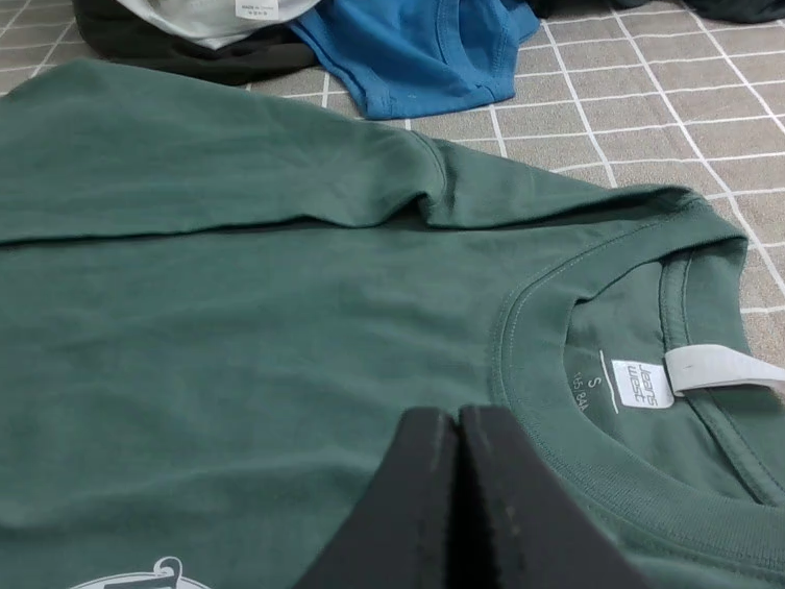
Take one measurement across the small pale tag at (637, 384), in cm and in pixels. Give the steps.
True span ≈ 1.9 cm
Edges: (616, 383), (669, 386)
Span in the image = √((669 - 616)² + (386 - 383)²) = 53 px
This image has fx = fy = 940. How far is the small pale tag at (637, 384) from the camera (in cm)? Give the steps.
Depth = focal length · true span / span in the image = 940 · 1.9 / 53 = 33.7 cm
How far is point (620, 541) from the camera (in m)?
0.287
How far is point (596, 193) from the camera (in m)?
0.430
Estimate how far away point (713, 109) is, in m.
0.514
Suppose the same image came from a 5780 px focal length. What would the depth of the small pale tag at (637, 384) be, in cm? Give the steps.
Depth = focal length · true span / span in the image = 5780 · 1.9 / 53 = 207.2 cm
